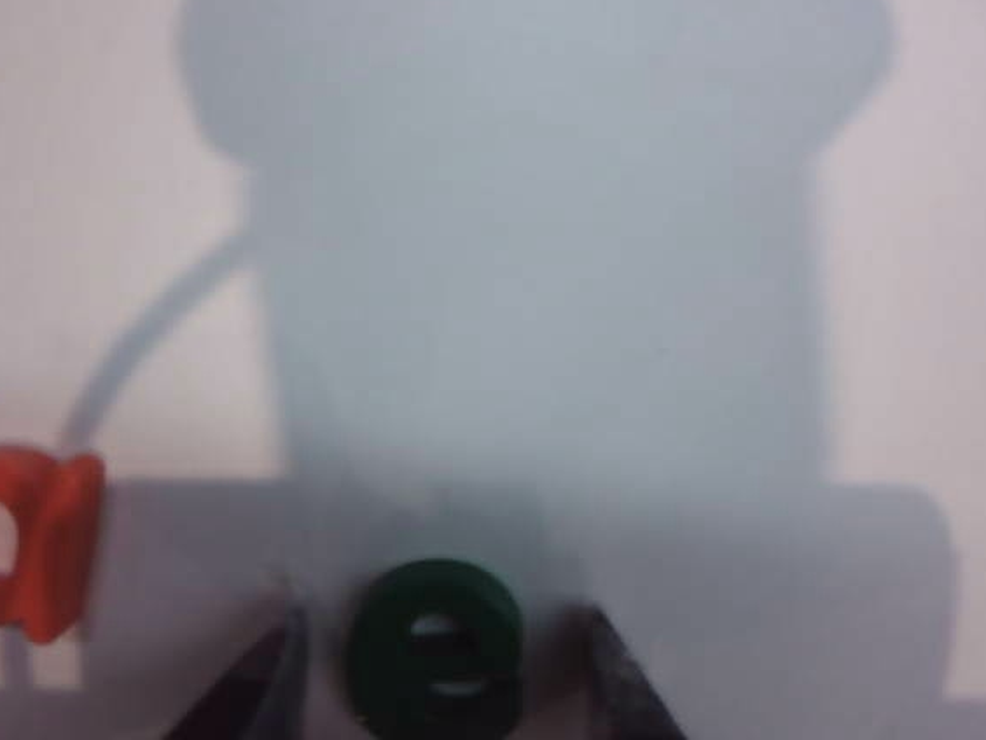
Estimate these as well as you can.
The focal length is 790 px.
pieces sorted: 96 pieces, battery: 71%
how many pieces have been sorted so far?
96 pieces.
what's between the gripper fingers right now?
A dark green ring-like object.
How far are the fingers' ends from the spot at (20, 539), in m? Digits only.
0.052
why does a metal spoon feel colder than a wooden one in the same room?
Metal conducts heat away from your hand faster than wood does.
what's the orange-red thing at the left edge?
It's a small orange-red piece with a hole or notch in it, but I can't tell exactly what it is.
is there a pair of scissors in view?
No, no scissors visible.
